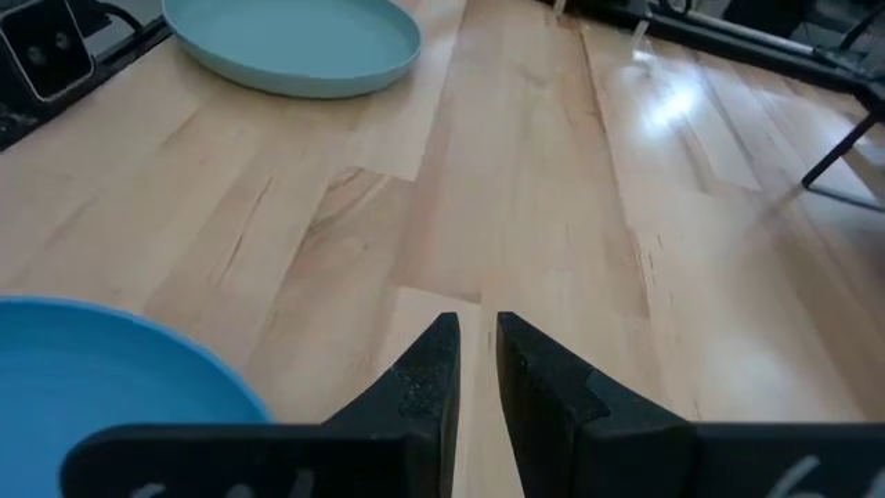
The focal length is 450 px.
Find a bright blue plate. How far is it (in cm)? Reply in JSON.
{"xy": [111, 360], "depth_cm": 14.5}
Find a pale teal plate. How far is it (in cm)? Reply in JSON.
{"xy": [293, 42], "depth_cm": 34.3}
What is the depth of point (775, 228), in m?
0.33
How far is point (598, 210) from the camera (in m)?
0.29
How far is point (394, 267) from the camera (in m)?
0.22
